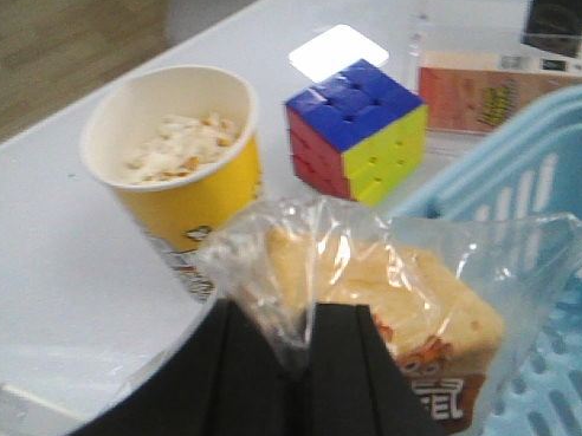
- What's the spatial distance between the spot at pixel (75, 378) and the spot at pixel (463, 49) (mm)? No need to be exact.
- 448 mm
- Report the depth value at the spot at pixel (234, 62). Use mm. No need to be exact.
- 713 mm
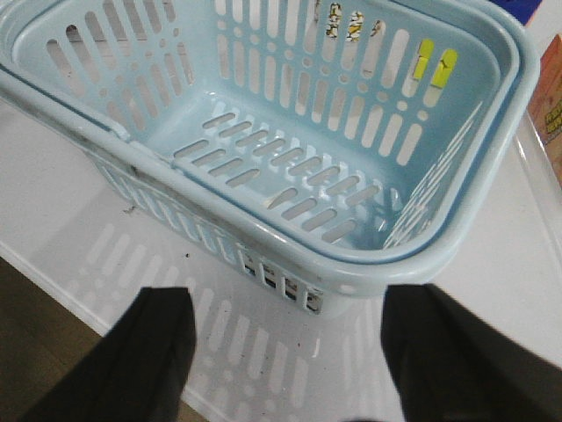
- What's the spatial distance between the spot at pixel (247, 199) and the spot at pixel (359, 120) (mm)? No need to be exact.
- 226 mm
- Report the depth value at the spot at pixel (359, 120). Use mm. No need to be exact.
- 405 mm
